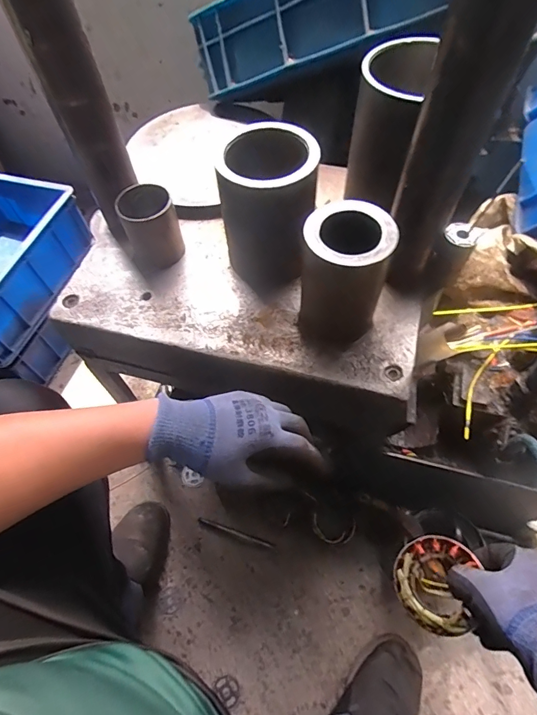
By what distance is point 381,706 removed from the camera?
1.965 ft

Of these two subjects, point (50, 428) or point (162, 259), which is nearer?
point (50, 428)

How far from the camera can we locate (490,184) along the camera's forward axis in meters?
0.74

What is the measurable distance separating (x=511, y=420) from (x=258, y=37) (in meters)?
0.66

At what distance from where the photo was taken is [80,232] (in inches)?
35.60

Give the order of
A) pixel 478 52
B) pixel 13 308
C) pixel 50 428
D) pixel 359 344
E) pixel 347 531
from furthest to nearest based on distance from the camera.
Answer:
1. pixel 13 308
2. pixel 347 531
3. pixel 359 344
4. pixel 50 428
5. pixel 478 52

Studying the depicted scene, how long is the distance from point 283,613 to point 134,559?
281 mm

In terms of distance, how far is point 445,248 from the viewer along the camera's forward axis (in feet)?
1.56

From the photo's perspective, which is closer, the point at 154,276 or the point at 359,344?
the point at 359,344

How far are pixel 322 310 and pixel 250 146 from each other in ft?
0.67

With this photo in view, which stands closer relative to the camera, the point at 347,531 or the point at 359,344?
the point at 359,344

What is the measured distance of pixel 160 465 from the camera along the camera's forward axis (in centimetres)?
85.4

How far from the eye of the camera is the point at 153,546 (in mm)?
743

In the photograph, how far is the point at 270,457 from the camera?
398 millimetres

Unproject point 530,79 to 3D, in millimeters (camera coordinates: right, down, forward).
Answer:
(428, -455, 672)

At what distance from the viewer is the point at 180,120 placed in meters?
0.70

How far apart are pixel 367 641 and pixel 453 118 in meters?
0.77

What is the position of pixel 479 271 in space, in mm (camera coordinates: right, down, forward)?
(316, -129, 616)

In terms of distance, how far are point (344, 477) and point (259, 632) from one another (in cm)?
30.8

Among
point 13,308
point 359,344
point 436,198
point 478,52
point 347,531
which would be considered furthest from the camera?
point 13,308

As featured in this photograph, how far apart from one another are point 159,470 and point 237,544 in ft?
0.73

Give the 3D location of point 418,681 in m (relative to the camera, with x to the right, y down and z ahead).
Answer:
(0.236, 0.511, 0.647)

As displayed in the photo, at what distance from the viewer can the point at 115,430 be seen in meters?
0.37
